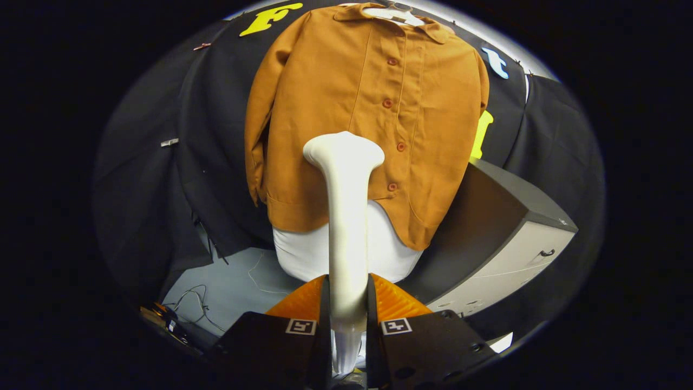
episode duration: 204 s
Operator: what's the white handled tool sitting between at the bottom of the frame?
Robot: the gripper's two fingers
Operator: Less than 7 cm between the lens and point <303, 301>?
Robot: no
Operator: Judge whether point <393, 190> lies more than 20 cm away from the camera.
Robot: yes
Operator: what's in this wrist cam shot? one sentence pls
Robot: A gripper holds a white garment steamer-like tool up in front of a rust-orange button-up shirt on a white form, with black curtains and colorful letters behind.
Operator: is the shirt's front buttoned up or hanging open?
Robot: buttoned up
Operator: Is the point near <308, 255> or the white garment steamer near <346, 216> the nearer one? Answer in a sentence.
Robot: Of the point near <308, 255> and the white garment steamer near <346, 216>, the lower depth value goes to the white garment steamer.
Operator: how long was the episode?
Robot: 204 s
